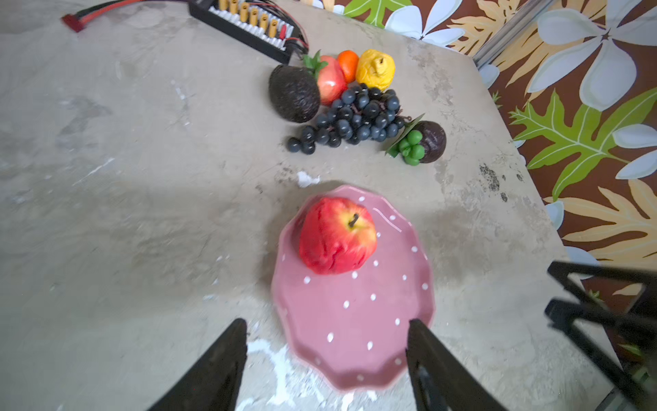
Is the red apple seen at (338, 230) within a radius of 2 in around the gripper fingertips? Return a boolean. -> false
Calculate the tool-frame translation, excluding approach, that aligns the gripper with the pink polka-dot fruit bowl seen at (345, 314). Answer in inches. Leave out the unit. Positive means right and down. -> [0.8, 4.7]
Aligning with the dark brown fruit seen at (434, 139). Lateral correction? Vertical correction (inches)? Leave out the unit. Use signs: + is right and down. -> [6.2, -0.6]
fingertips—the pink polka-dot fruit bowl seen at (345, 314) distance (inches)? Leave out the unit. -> 6.3
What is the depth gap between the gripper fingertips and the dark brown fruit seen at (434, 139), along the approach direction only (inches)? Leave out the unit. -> 10.8
